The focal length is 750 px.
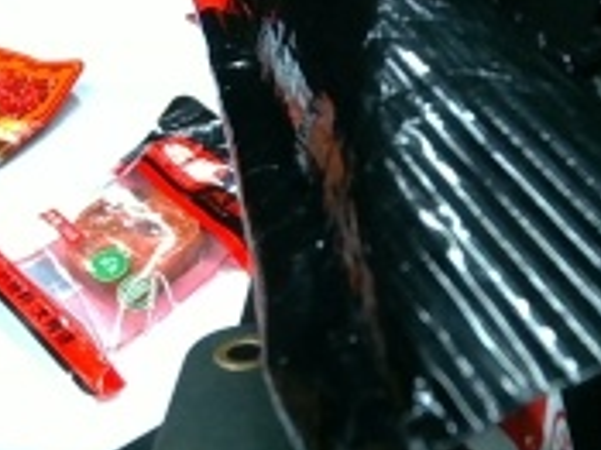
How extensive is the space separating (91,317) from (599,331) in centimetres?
30.6

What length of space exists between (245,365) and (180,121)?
1.165 feet

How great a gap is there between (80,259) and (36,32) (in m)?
0.245

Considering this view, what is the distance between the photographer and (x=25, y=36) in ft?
1.705

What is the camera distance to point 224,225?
0.375 meters

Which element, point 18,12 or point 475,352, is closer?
point 475,352

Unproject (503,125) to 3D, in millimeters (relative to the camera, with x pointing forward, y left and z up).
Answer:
(61, -17, 8)

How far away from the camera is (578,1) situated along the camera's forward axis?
4.950 feet

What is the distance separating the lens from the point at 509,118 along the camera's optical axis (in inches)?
2.42

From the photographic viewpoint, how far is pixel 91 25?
0.533 meters

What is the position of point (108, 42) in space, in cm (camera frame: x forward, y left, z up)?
(51.6, 13.0, 12.5)

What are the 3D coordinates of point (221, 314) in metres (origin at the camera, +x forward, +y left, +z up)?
(0.350, 0.035, -0.040)

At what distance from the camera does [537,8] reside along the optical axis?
1.538m

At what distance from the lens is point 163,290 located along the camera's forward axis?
1.134 feet

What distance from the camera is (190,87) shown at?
481mm

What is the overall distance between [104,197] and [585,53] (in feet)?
4.769

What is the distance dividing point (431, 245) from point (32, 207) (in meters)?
0.374

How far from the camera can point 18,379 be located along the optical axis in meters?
0.326

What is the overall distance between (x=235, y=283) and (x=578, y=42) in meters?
1.443
